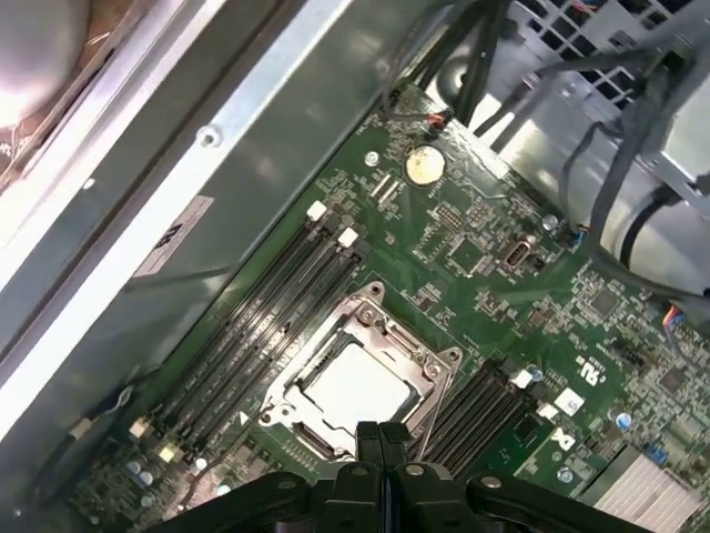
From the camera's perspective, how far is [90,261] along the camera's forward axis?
9.0 centimetres

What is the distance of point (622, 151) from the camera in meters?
0.168

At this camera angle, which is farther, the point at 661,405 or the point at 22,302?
the point at 661,405

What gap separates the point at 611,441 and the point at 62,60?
14.84 inches

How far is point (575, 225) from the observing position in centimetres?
21.0

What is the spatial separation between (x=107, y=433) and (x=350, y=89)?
228 mm

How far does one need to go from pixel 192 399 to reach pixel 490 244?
185mm

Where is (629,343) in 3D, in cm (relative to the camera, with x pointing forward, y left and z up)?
(24.1, -15.3, -3.9)

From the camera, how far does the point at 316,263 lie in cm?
23.7

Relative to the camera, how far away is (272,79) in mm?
87

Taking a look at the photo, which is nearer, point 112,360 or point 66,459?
point 112,360

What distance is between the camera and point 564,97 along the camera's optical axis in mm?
245

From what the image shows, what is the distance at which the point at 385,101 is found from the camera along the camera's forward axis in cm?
22.5

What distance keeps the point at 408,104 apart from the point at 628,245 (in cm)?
14.3

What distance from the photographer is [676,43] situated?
179 millimetres

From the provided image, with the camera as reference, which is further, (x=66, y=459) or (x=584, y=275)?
(x=584, y=275)

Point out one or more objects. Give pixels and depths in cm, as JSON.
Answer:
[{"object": "socket", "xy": [438, 373], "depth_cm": 23.8}, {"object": "cpu", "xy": [354, 390], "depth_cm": 23.7}]

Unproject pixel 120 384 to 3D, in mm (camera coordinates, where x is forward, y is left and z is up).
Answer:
(219, 117, -56)
